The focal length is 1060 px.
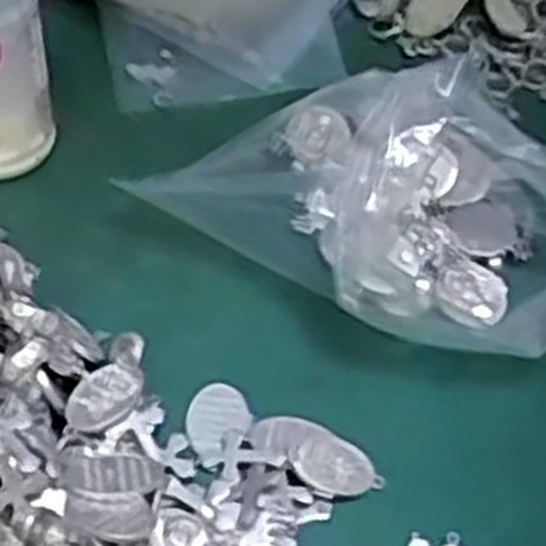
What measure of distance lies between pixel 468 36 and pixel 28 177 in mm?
309

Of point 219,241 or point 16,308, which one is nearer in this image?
point 16,308

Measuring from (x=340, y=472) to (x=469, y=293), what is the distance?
13.2 cm

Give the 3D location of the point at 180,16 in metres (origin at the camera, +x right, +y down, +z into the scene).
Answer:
(-0.061, -0.170, 0.700)

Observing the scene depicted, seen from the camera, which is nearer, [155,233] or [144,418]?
[144,418]

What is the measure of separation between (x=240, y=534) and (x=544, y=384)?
0.571 ft

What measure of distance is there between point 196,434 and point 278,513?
5.7 cm

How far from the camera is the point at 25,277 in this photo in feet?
1.606

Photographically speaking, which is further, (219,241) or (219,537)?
(219,241)

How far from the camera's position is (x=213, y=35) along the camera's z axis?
699 millimetres

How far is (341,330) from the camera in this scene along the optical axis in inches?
21.93

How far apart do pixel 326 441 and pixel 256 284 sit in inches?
4.00

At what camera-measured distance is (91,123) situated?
2.130ft

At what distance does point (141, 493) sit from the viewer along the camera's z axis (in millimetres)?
462

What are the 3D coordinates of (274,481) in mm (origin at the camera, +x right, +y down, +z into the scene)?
(1, 94, 484)

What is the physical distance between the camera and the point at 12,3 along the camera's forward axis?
537 millimetres

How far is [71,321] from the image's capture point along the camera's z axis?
541 millimetres

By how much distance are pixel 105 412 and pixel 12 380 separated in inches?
1.82

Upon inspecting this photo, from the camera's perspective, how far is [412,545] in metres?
0.476

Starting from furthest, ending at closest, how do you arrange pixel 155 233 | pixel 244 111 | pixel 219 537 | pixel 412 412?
1. pixel 244 111
2. pixel 155 233
3. pixel 412 412
4. pixel 219 537

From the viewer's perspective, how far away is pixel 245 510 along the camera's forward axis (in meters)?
0.473

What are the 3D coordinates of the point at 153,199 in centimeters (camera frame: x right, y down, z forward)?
(-6.4, -3.9, 56.6)

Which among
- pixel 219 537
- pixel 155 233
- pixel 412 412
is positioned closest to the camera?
pixel 219 537
